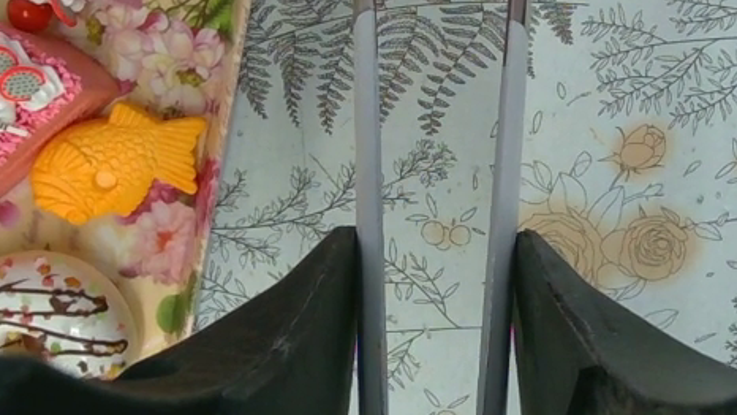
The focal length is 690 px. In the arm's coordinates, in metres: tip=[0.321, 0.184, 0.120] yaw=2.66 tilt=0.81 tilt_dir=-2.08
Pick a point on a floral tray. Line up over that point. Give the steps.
Floral tray: at (165, 45)
Spot straight below the gripper: (430, 191)
Gap right in the picture ≈ -0.098 m
Gap up in the picture ≈ 0.056 m
Picture right, in the arm's axes = (cos(yaw), sin(yaw)) = (cos(2.66), sin(2.66)) = (-0.886, 0.463)
Picture up, in the arm's axes = (-sin(yaw), cos(yaw)) = (-0.463, -0.886)
Move = gap right × picture right + gap up × picture up = -0.098 × (-0.886, 0.463) + 0.056 × (-0.463, -0.886) = (0.061, -0.095) m
Target = tip + move = (0.321, 0.184) + (0.061, -0.095) = (0.382, 0.089) m
Distance to move = √(0.061² + (-0.095)²) = 0.113 m
Lined up already (within 0.02 m)? 0.113 ≥ 0.02, so no
